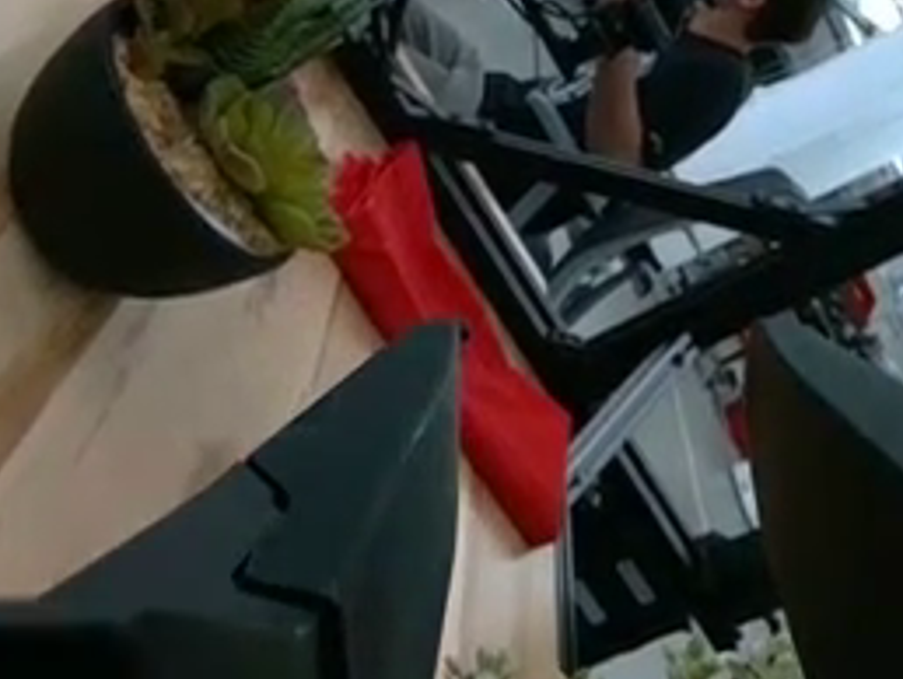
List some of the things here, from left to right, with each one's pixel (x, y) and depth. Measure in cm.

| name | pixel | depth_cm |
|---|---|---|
| green leafy plant | [264, 145] | 37.1 |
| red cloth | [397, 264] | 61.2 |

